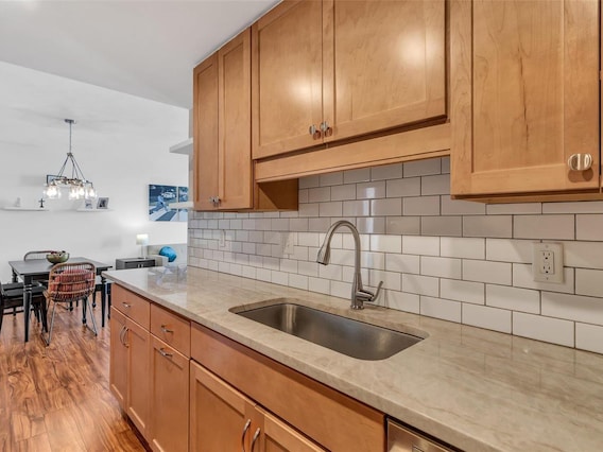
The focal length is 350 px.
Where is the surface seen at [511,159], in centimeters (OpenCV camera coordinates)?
(51, -16, 87)

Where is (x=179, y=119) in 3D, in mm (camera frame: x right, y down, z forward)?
(-1483, -1298, 4169)

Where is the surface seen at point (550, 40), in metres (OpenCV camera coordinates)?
(0.57, -0.42, 0.82)

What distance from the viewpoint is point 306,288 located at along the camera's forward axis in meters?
1.81

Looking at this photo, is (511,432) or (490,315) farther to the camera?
(490,315)

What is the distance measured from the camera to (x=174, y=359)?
1.50 meters

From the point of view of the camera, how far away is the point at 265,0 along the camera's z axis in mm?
1561

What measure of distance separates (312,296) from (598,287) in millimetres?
1043

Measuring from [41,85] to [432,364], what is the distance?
12.3ft

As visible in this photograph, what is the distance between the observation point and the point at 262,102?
63.3 inches

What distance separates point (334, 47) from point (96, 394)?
270 centimetres

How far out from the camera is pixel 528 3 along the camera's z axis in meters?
0.85

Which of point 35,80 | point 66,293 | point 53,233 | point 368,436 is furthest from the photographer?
point 53,233

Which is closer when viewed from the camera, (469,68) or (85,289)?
(469,68)

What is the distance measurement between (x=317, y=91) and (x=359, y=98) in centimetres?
21

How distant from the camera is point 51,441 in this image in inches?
74.6

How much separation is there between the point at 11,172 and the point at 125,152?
166 cm

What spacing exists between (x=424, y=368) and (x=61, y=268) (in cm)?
394

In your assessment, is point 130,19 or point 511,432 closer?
point 511,432

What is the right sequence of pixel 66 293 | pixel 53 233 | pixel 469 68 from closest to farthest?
1. pixel 469 68
2. pixel 66 293
3. pixel 53 233

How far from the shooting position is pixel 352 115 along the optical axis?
1228 millimetres

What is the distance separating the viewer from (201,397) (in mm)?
1336

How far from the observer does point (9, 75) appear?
2.81 m
